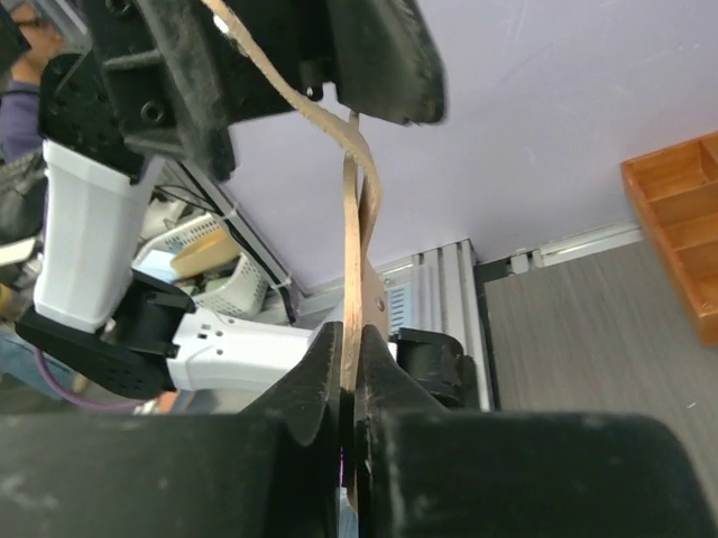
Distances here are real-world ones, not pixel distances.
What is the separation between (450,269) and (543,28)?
1.054 feet

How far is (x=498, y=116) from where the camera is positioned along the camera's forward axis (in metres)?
0.590

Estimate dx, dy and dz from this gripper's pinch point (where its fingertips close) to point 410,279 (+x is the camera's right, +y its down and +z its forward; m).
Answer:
(0.079, -0.004, 0.572)

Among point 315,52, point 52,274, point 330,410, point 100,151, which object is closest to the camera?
point 330,410

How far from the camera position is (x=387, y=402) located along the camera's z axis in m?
0.084

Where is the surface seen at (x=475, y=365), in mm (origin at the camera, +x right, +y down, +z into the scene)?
(134, 112, 557)

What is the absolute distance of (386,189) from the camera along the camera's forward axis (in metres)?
0.683

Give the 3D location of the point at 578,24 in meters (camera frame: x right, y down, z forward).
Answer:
(0.232, -0.259, 0.512)

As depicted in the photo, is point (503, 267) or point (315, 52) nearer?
point (315, 52)

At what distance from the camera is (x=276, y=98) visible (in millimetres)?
165

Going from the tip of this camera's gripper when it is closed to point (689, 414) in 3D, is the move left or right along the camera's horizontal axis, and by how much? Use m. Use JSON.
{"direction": "right", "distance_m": 0.295}

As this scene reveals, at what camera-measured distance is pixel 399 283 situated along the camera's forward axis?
727 mm

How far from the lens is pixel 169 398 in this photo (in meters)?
0.737

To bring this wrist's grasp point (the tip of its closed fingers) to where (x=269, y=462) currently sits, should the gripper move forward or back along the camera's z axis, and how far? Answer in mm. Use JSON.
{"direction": "back", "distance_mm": 112}

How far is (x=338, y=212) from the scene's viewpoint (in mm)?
704

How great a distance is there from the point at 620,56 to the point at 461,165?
0.211 meters

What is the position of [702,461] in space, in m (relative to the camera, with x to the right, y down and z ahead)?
(0.284, 0.159, 0.395)

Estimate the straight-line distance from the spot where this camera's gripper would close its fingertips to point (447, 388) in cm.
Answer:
27.9

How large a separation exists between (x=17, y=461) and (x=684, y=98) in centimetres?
68.7

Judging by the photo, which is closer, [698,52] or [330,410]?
[330,410]

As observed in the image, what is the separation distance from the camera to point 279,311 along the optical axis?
787 millimetres

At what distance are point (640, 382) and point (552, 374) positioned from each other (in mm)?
82

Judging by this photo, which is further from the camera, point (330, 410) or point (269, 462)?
point (330, 410)

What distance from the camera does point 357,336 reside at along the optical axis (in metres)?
0.125

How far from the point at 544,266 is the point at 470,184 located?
0.148 m

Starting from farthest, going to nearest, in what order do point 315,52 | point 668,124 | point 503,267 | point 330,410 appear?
point 503,267
point 668,124
point 315,52
point 330,410

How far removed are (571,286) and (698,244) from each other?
0.137m
